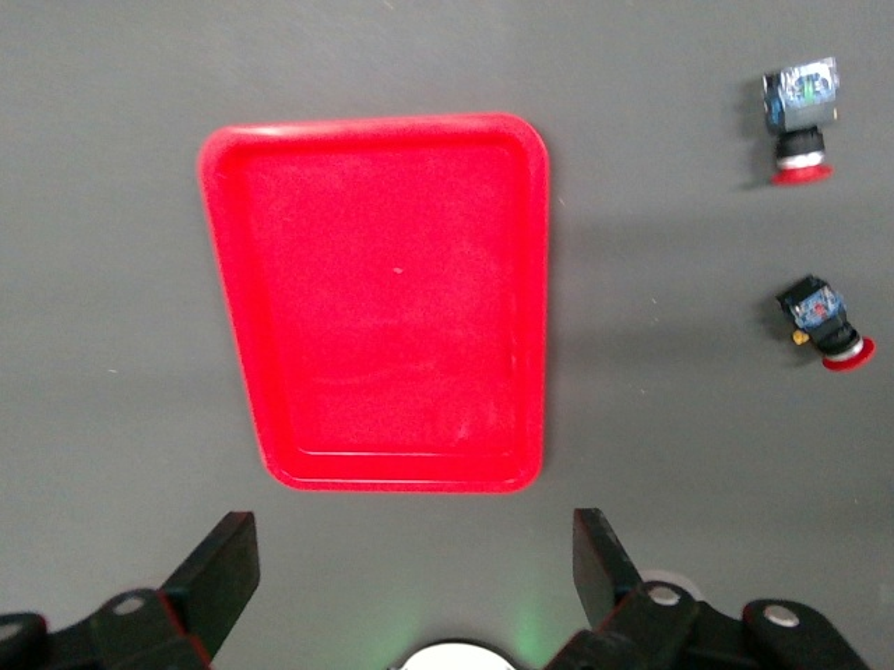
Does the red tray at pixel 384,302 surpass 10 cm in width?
Yes
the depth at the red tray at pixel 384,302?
From the viewpoint of this photo, the red tray at pixel 384,302 is 46.9 cm away.
